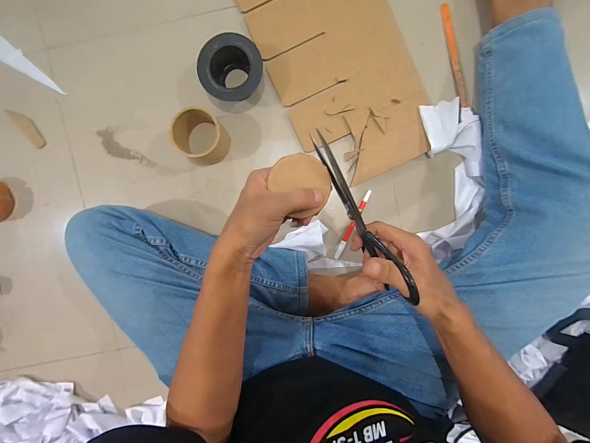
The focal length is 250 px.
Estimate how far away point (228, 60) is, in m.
0.420
